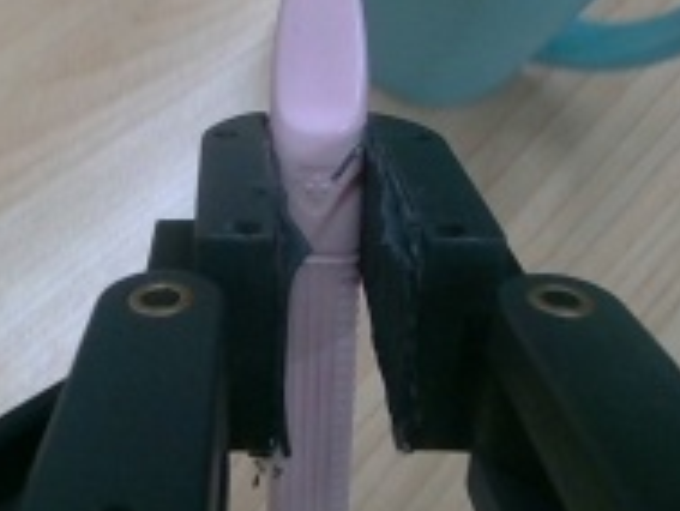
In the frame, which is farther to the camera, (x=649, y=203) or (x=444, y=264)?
(x=649, y=203)

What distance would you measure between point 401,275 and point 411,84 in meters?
0.16

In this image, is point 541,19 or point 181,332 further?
point 541,19

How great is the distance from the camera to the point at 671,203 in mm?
250

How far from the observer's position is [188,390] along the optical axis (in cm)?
6.4

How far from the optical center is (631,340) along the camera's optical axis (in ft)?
0.24

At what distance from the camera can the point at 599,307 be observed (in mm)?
78

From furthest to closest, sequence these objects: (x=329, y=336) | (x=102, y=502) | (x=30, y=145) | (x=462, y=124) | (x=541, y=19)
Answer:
(x=462, y=124)
(x=30, y=145)
(x=541, y=19)
(x=329, y=336)
(x=102, y=502)

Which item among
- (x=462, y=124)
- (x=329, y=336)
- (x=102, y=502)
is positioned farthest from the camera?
(x=462, y=124)

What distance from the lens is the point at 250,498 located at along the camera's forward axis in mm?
209

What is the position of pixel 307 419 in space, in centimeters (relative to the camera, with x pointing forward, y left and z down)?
(10.6, 0.5, 2.2)

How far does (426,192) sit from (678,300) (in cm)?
17.8

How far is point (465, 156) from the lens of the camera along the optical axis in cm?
24.3

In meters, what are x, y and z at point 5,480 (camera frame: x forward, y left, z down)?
(0.067, 0.029, 0.020)

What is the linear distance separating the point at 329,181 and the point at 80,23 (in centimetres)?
16.9

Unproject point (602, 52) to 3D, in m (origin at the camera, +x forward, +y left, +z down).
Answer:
(0.224, -0.074, -0.058)

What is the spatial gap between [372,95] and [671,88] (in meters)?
0.10

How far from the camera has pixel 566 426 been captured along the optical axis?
0.07 meters

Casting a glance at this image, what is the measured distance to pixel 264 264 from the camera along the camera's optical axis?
0.08m

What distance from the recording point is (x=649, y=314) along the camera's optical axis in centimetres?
24.0

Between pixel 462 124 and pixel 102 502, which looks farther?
pixel 462 124

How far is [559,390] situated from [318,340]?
0.04 metres
